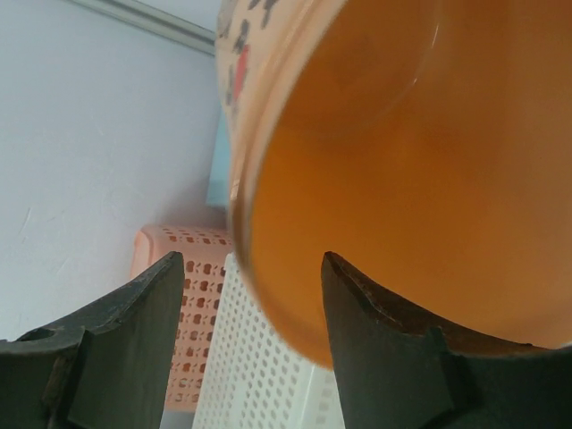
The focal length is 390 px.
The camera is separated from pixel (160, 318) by 0.11 m.
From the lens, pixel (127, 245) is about 0.61 m away.
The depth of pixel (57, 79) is 0.53 m.
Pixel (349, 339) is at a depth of 0.11 m.
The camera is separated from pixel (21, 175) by 0.52 m.
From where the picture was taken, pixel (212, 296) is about 0.49 m away.
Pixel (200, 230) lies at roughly 0.55 m from the camera.
